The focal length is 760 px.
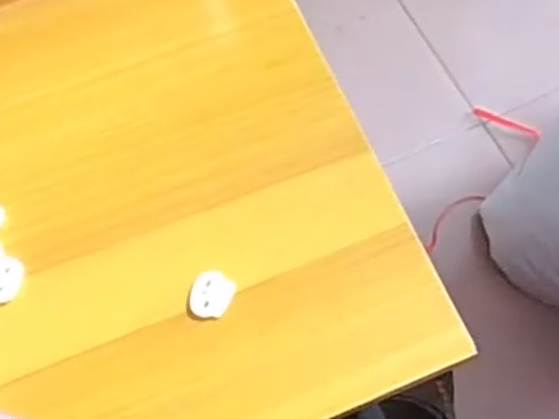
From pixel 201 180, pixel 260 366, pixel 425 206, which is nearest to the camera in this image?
pixel 260 366

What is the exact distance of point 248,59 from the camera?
0.44 meters

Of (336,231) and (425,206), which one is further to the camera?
(425,206)

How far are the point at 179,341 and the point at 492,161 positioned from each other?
0.65 meters

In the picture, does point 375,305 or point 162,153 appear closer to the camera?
point 375,305

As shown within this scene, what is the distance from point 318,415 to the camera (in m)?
0.35

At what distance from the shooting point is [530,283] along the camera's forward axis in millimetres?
830

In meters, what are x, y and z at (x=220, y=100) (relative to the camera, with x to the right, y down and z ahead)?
(-0.033, -0.061, 0.431)

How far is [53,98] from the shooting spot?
43.6cm

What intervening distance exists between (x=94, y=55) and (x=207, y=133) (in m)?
0.09

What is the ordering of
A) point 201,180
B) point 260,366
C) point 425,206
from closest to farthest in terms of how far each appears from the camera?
1. point 260,366
2. point 201,180
3. point 425,206

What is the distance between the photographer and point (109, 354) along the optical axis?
374 mm

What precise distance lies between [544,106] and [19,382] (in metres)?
0.81

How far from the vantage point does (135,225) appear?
0.40 meters

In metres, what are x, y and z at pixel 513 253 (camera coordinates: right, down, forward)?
(0.262, 0.050, 0.844)

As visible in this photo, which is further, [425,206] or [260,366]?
[425,206]

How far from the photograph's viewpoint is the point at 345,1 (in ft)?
3.53

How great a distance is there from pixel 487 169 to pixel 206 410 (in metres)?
0.66

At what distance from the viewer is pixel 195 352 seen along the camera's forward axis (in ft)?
1.21

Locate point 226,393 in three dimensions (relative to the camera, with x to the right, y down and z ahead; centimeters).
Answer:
(-2.5, 8.7, 36.0)

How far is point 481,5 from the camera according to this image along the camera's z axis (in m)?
1.07

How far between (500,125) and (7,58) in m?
0.71

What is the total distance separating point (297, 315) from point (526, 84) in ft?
2.45
